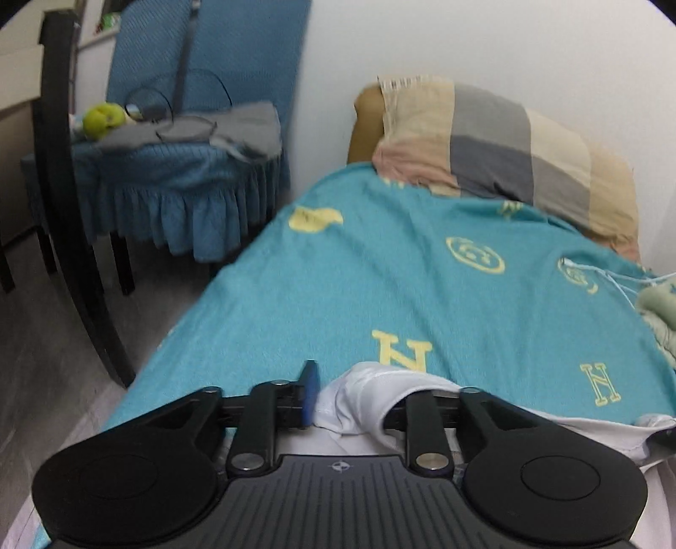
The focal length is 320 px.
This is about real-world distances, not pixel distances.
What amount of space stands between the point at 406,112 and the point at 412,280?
47.0cm

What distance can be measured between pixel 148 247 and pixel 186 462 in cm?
100.2

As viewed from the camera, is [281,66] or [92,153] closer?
[92,153]

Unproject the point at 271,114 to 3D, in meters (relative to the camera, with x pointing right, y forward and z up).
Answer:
(-0.157, 0.609, 0.402)

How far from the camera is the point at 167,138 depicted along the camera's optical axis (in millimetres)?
431

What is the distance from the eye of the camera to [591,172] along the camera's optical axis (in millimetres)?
441

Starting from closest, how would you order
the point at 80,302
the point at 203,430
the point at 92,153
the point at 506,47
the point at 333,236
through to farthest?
1. the point at 203,430
2. the point at 333,236
3. the point at 80,302
4. the point at 92,153
5. the point at 506,47

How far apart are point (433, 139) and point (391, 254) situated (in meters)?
0.355

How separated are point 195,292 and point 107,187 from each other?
1.160ft

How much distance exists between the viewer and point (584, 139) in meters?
0.451

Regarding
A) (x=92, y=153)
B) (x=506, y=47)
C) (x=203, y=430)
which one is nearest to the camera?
(x=203, y=430)

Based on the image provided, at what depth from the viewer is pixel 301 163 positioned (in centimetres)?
84.2

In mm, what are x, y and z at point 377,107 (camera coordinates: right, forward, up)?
(74, 584, 397)

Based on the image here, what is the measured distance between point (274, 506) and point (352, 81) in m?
0.874

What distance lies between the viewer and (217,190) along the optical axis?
51.6cm

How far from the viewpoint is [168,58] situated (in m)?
0.606

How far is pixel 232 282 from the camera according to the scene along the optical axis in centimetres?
18.4

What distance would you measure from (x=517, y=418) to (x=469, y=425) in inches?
0.57

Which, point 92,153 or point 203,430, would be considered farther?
point 92,153

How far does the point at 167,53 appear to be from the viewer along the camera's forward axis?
593mm

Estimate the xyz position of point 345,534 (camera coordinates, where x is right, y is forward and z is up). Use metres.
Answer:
(0.001, 0.041, -0.039)

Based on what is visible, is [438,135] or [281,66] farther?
[281,66]

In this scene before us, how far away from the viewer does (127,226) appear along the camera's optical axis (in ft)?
1.842
